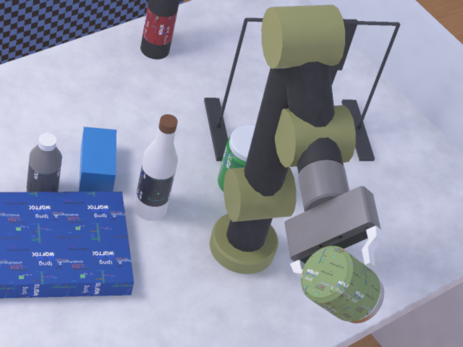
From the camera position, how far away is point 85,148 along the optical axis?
2.167m

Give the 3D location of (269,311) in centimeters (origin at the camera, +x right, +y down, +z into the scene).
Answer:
(6.5, 23.9, 207.2)

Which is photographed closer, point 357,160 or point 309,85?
point 309,85

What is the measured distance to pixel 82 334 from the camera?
197.1 centimetres

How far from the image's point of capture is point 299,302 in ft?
6.880

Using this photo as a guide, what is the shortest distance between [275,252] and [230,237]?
8.6 centimetres

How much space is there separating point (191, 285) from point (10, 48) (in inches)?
39.25

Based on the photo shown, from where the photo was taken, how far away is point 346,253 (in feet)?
5.504

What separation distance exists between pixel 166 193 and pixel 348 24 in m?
0.448

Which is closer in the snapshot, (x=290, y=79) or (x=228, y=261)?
(x=290, y=79)

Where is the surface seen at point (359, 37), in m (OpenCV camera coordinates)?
(0.271, -0.288, 2.553)

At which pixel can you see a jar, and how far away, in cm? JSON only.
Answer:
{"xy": [342, 285], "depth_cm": 165.4}

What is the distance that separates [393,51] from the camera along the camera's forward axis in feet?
8.132

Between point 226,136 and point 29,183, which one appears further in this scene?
point 226,136

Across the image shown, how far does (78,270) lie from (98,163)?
0.231 m

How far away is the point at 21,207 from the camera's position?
6.791ft

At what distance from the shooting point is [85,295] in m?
2.018

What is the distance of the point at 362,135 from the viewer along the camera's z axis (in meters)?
2.382
